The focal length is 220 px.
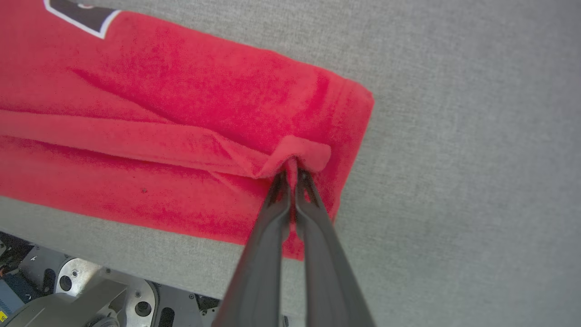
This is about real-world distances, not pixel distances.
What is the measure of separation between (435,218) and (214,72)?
16.5cm

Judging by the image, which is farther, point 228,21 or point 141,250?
point 141,250

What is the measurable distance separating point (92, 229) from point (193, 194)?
0.272ft

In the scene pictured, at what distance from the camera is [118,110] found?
12.6 centimetres

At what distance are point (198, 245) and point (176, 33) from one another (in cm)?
13.1

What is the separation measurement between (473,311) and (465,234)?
0.218ft

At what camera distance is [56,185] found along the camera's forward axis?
0.135 metres

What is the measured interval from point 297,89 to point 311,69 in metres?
0.013

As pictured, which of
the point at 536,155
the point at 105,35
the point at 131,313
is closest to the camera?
the point at 105,35

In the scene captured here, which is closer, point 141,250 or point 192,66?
point 192,66

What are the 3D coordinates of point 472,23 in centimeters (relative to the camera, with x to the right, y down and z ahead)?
(11.4, -8.5, 13.2)

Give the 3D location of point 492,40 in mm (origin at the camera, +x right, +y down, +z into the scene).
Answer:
(128, -76, 133)

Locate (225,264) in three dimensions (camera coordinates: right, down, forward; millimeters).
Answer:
(-44, 72, 153)

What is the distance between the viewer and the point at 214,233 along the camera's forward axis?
0.472ft

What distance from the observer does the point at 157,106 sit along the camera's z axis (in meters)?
0.128

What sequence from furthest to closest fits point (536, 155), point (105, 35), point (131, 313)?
point (131, 313) > point (536, 155) > point (105, 35)

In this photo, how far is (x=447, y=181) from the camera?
0.140 m

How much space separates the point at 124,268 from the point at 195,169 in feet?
0.333

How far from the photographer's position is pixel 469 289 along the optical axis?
0.501ft

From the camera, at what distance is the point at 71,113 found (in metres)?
0.126

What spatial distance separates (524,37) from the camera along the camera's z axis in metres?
0.134

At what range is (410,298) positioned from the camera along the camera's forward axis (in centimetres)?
15.4

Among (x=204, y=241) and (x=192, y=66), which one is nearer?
(x=192, y=66)
